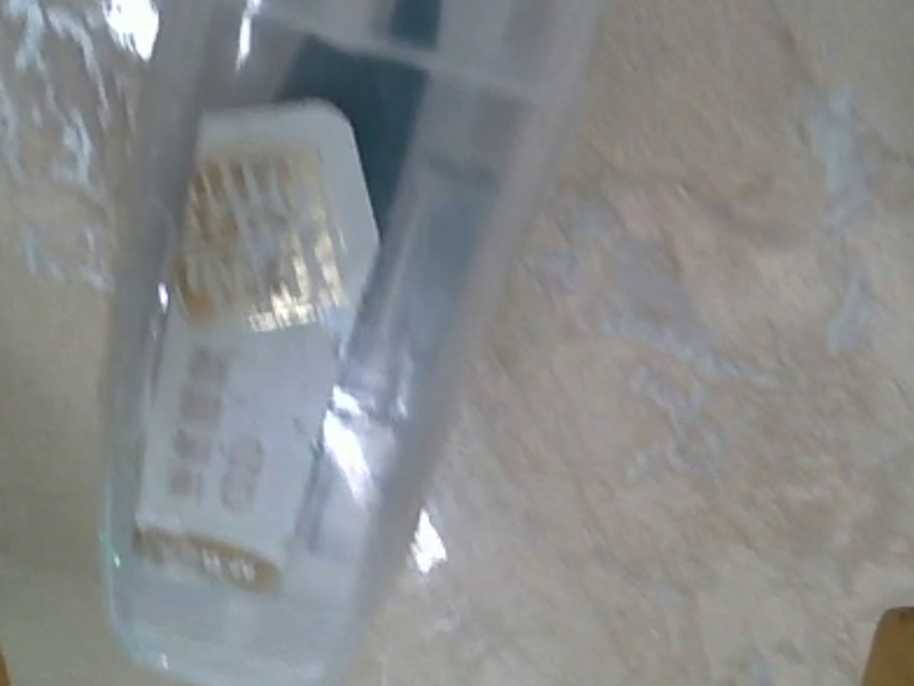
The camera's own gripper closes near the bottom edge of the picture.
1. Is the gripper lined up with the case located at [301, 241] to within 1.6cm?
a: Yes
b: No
b
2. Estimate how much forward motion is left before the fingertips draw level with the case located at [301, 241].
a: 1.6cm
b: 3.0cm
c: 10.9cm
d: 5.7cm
b
